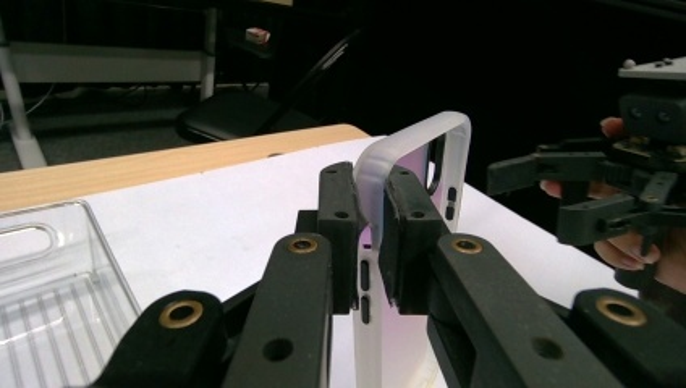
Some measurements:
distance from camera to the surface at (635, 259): 24.3 cm.
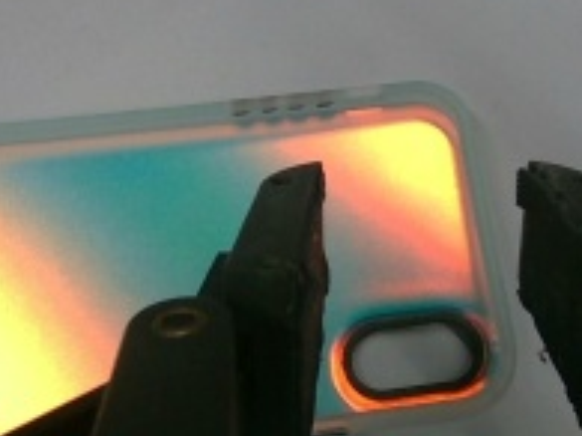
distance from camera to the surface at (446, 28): 16.1 cm.
